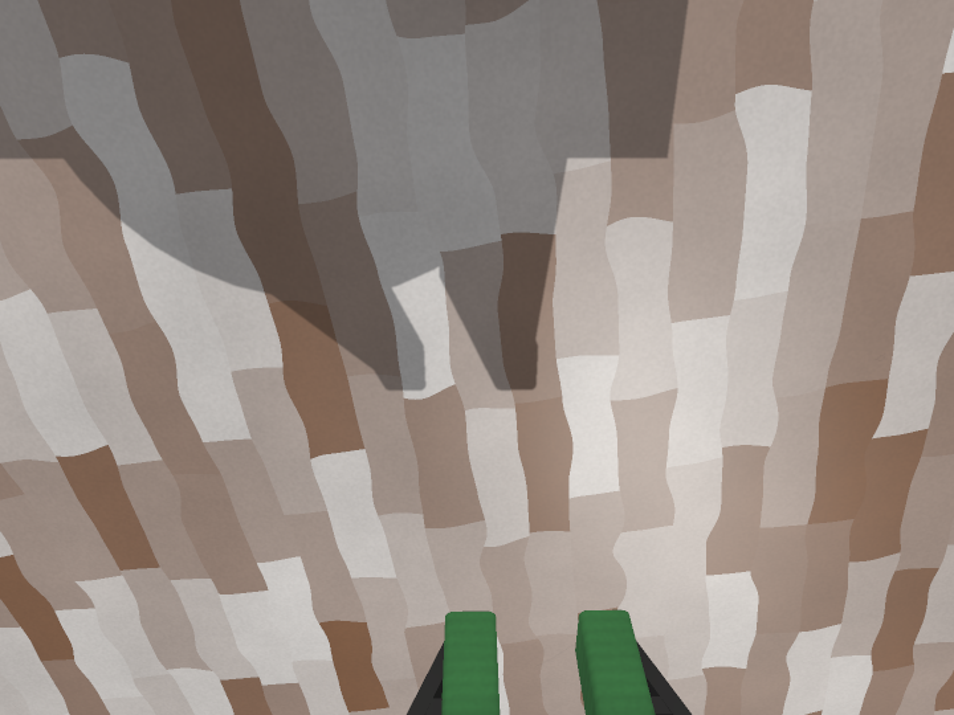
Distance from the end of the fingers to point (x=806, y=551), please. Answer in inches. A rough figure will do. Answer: Estimated at 3 in.
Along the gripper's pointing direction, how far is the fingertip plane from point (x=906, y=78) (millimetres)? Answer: Estimated 38 mm.
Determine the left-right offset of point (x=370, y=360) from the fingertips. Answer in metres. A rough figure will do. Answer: About 0.03 m to the left.
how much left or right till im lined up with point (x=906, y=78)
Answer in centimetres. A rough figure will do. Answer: 6 cm to the right, roughly.
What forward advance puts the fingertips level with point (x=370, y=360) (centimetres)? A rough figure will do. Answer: 4 cm more.
